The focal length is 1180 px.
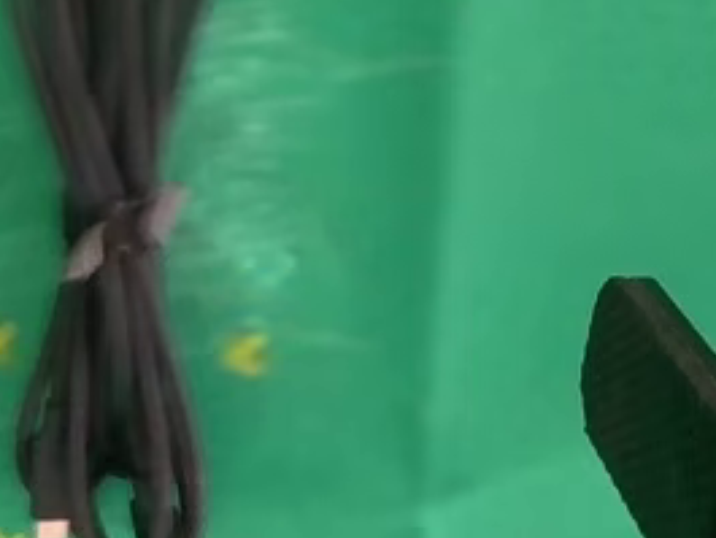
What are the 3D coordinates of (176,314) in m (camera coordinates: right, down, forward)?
(-0.045, 0.011, 0.288)

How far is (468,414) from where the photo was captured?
301mm

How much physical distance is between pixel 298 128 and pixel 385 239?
0.03m

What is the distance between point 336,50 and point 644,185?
7.7 cm

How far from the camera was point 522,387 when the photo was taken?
29.9cm

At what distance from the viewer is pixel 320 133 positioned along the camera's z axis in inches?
10.84

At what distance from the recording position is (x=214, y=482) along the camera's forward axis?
0.994ft

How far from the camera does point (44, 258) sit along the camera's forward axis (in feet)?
0.93

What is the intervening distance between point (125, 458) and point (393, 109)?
0.356 ft

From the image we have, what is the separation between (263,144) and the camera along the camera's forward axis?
0.28 m

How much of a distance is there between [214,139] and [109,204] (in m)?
0.03

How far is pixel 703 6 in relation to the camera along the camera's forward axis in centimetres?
27.4

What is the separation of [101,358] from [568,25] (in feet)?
0.44

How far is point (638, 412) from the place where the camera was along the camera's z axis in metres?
0.15

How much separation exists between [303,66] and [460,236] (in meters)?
0.06

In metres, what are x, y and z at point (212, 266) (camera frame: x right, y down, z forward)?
(-0.036, -0.001, 0.284)

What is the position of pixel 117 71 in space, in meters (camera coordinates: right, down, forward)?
(-0.055, -0.045, 0.262)

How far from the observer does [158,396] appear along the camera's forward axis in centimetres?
28.5
